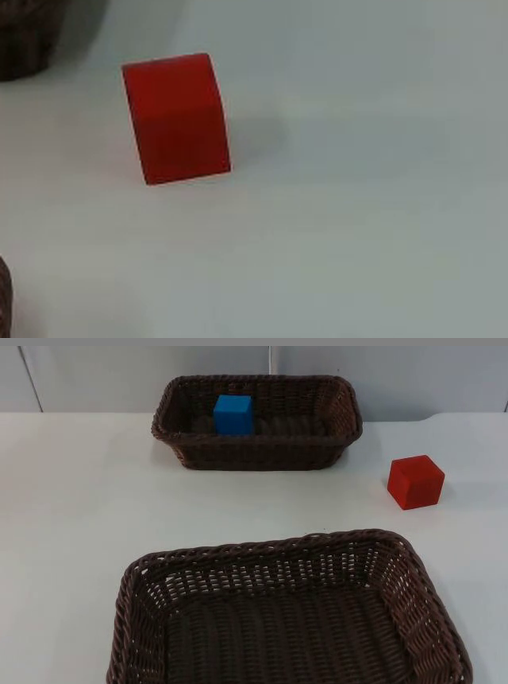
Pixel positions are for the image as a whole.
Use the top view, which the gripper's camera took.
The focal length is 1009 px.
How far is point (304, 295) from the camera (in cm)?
50.9
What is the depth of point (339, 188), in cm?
56.0
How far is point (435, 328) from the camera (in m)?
0.49
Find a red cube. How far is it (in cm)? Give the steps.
Position in the image: (176, 120)
Edges: (167, 58), (188, 179)
Size in the image = √((188 - 167)² + (179 - 58)²) = 123 px
Actual size ≈ 6.6 cm
Depth = focal length × actual size / size in the image = 1009 × 6.6 / 123 = 54.1 cm
